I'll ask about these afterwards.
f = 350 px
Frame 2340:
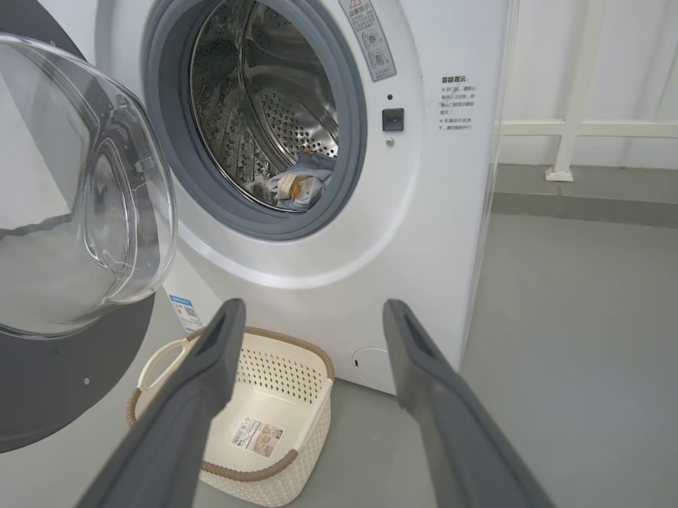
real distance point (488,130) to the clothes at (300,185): 12 inches.
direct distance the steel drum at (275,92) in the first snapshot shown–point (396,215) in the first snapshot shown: 18 inches.
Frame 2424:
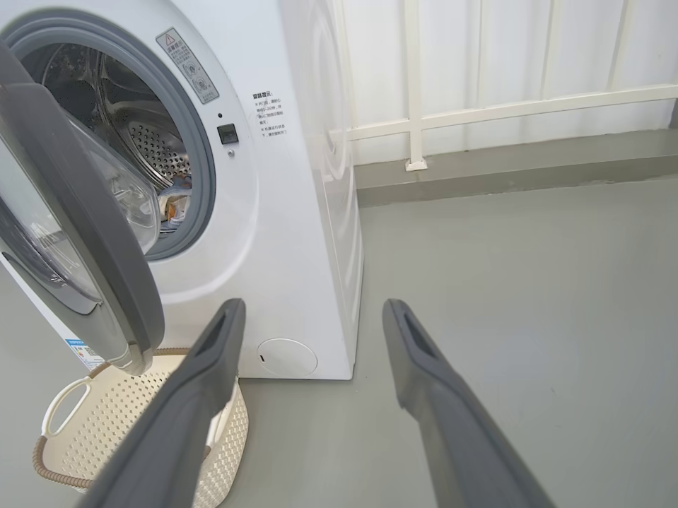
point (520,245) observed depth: 35 inches.
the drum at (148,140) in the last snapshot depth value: 27 inches.
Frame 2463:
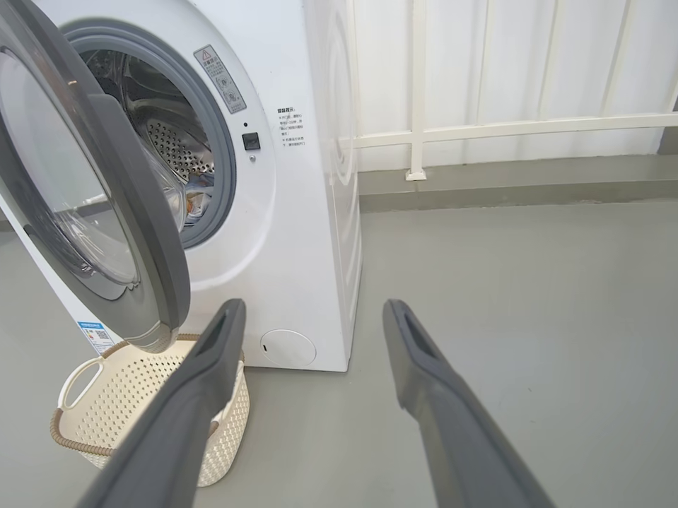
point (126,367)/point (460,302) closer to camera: Point (126,367).
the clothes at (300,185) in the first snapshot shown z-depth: 21 inches.
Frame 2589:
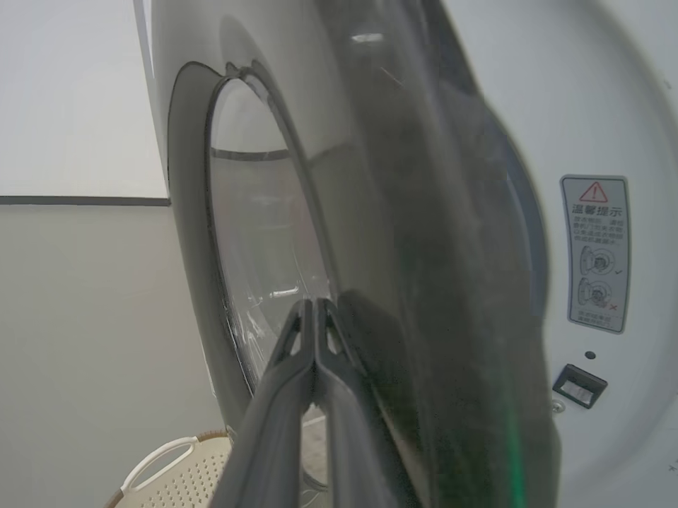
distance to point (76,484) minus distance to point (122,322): -13 inches.
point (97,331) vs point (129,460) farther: Point (97,331).
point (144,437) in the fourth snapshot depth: 23 inches.
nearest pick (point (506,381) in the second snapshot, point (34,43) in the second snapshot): Point (34,43) in the second snapshot.
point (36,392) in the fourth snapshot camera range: 25 inches.
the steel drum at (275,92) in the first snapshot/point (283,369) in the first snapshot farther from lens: The steel drum at (275,92) in the first snapshot.
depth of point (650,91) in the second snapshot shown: 41 inches.
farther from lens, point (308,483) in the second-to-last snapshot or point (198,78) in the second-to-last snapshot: Point (308,483) in the second-to-last snapshot.
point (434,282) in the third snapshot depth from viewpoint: 35 inches.
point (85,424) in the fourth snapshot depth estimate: 23 inches.
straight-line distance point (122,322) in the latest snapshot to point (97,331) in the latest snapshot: 2 inches.
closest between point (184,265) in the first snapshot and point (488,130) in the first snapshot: Point (488,130) in the first snapshot.
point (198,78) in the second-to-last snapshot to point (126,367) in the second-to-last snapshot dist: 20 inches.
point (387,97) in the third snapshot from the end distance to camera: 43 inches.
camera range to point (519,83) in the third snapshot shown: 43 inches.
